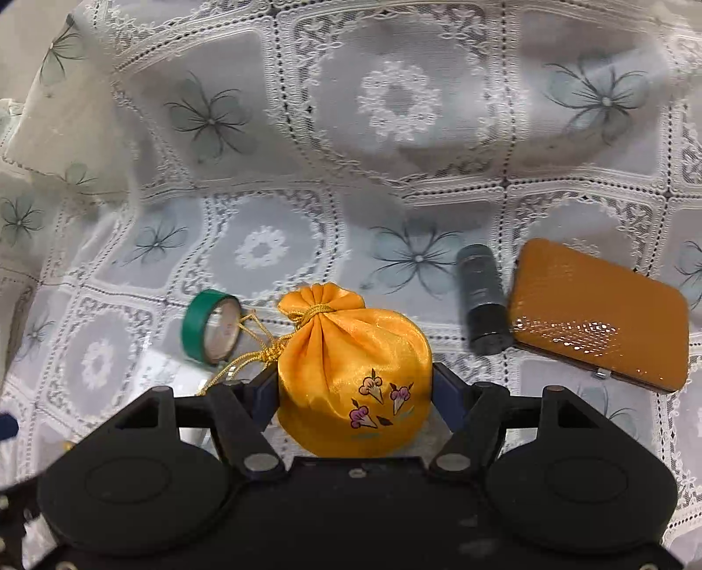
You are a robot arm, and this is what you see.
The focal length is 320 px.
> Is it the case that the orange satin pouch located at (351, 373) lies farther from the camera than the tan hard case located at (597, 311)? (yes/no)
no
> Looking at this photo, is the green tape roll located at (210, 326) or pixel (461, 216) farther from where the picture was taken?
pixel (461, 216)
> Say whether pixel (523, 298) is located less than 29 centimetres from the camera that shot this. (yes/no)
yes
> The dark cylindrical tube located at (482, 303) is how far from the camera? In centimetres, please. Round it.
18
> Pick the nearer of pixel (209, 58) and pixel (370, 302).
pixel (209, 58)
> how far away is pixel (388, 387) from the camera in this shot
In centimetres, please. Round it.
12
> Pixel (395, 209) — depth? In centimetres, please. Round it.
22
